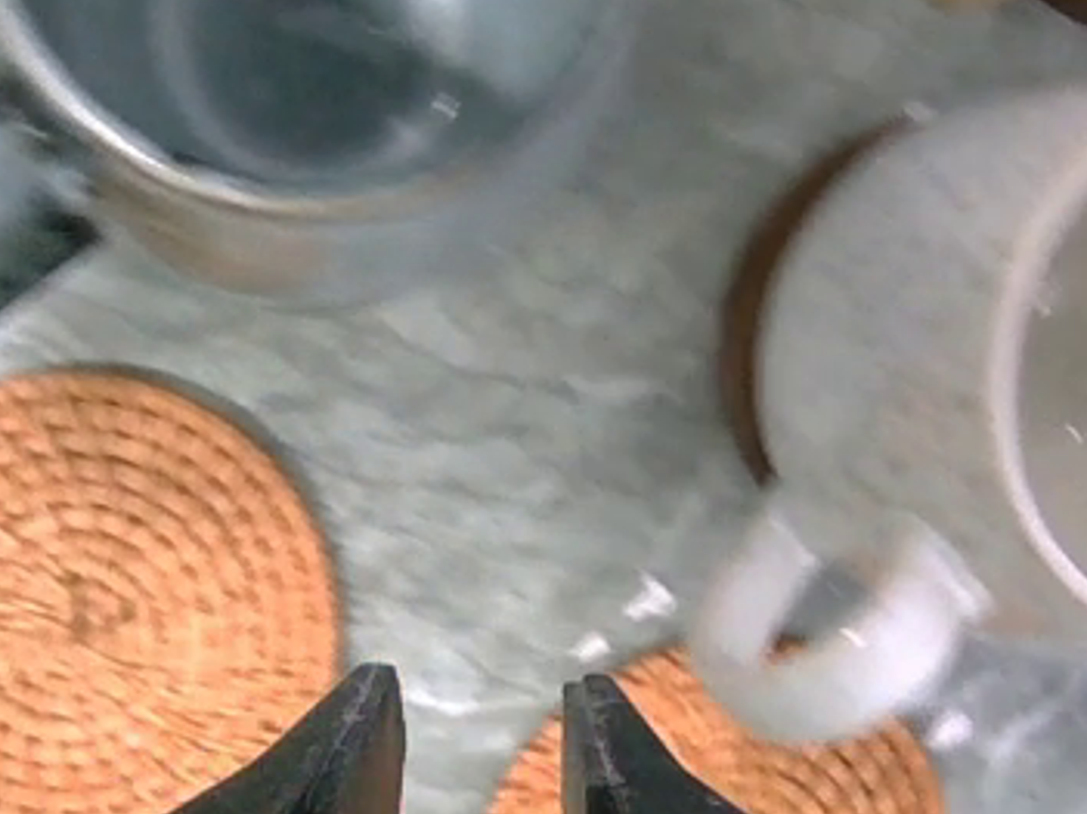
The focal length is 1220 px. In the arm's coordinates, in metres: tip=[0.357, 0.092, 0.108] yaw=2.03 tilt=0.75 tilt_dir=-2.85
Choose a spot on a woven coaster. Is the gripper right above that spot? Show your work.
Woven coaster: at (82, 601)
Going straight down, the gripper lands at: (436, 557)
Error right in the image ~ -0.068 m
Error up in the image ~ -0.007 m
Image right, in the arm's axes = (cos(yaw), sin(yaw)) = (cos(2.03), sin(2.03)) = (-0.443, 0.896)
Image up, in the arm's axes = (-sin(yaw), cos(yaw)) = (-0.896, -0.443)
Move = error right * image right + error up * image up = -0.068 * (-0.443, 0.896) + (-0.007) * (-0.896, -0.443) = (0.036, -0.058) m
New position = tip + move = (0.357, 0.092) + (0.036, -0.058) = (0.393, 0.034) m
Distance to move = sqrt(0.036**2 + (-0.058)**2) = 0.068 m
Lined up (within 0.02 m)? 0.068 >= 0.02, so no
